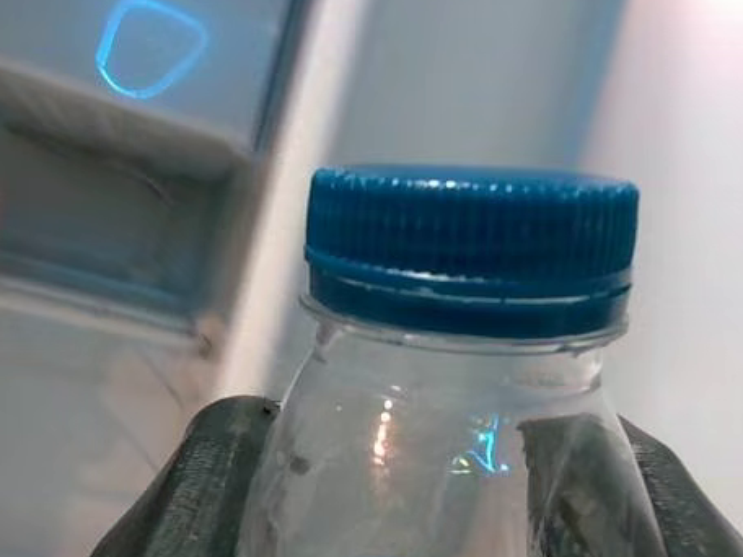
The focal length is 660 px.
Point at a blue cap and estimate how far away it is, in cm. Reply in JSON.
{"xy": [437, 249], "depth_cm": 6.1}
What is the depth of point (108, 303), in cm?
41.6
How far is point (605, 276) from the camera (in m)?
0.06
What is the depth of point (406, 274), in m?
0.06
